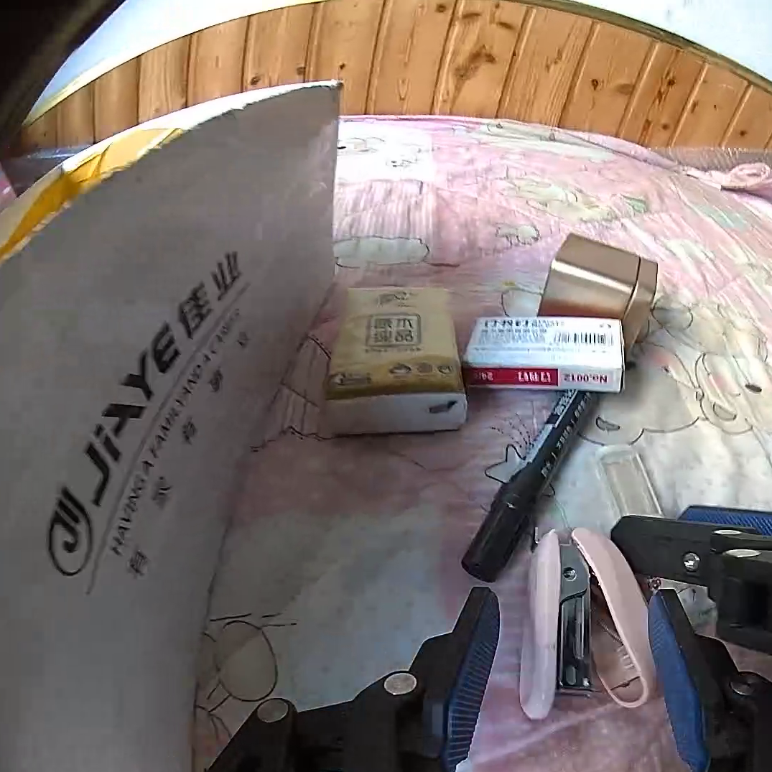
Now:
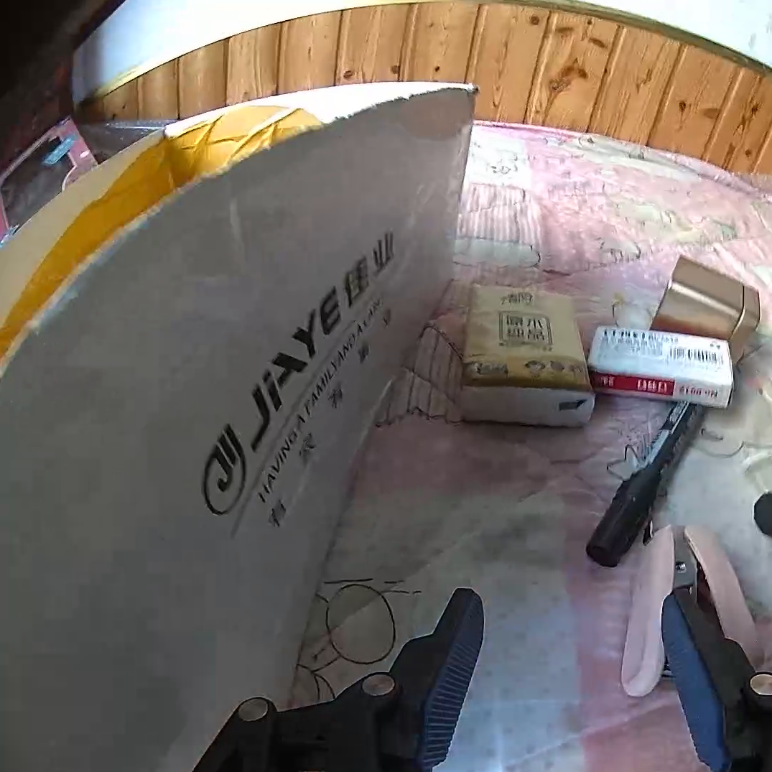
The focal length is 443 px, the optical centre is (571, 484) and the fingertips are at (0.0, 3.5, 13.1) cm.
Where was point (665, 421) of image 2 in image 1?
[551, 413]
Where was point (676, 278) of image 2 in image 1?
[562, 258]
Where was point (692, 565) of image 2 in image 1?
[583, 571]
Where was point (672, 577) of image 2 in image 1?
[559, 586]
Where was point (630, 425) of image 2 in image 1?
[512, 422]
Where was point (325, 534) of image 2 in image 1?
[205, 571]
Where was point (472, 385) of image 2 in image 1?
[335, 398]
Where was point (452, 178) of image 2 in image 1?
[313, 182]
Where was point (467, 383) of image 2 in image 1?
[330, 396]
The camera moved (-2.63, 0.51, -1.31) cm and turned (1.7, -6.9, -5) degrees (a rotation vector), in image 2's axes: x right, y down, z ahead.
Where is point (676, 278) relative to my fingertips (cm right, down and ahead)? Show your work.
In image 1: (562, 258)
Lens distortion: too large to triangulate
Depth ~ 20.3 cm
Right of the camera ~ 5.4 cm
Down from the camera ~ -10.4 cm
Offset = (right, down, depth) - fingertips = (5.4, -10.4, 20.3) - (0.0, 3.5, 13.1) = (5.4, -13.9, 7.2) cm
If I closed now, would that point be between the fingertips? no
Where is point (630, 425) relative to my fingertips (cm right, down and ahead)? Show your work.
In image 1: (512, 422)
Lens distortion: small
With the camera's turn undone = (512, 422) rotated by (-1.7, 6.9, 5) degrees = (571, 433)
Disparity in x = 571 - 630 = -59 px
Pixels from centre = 571 - 571 = 0 px
Depth = (focal length * move right - pixels from centre * move ahead) / disparity = (443 * (-2.63) - 0 * (-1.31)) / (-59) = (-1165.09 - 0) / (-59) = -1165.09 / (-59) = 19.7 cm
Right of the camera = (x - centre x) * depth / focal length = (630 - 571) * 19.7 / 443 = 2.6 cm
Down from the camera = (y - centre y) * depth / focal length = (425 - 484) * 19.7 / 443 = -2.6 cm
Offset = (right, down, depth) - fingertips = (2.6, -2.6, 19.7) - (0.0, 3.5, 13.1) = (2.6, -6.1, 6.6) cm
If I closed now, would that point be between the fingertips? no
